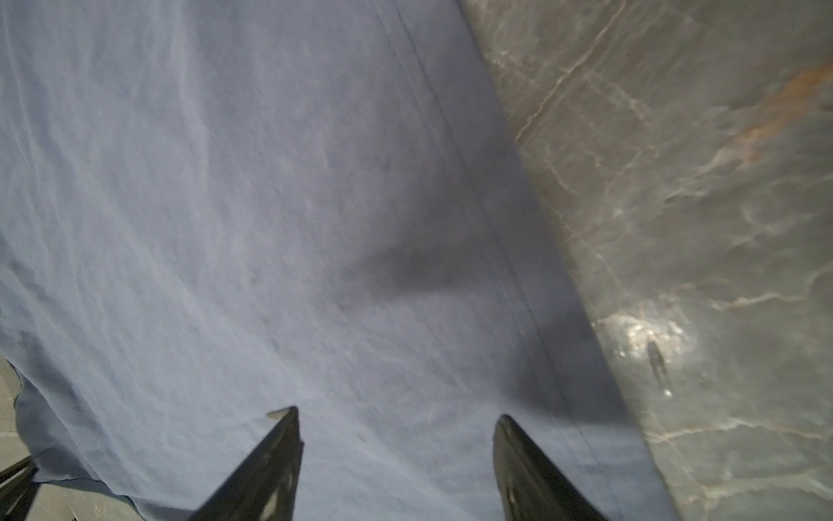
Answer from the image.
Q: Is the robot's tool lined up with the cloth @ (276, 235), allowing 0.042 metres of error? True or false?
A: false
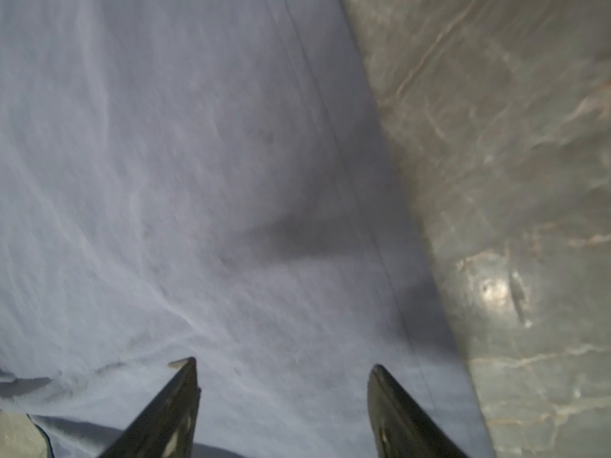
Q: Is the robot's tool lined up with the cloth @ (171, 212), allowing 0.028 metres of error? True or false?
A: false
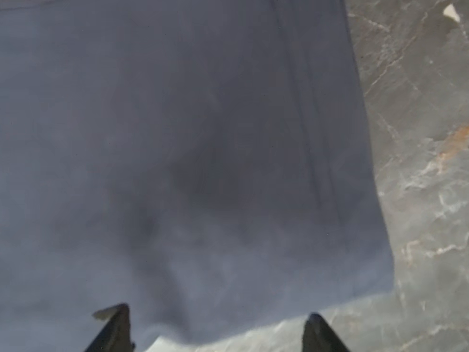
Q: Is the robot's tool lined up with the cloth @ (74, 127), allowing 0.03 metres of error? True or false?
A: false
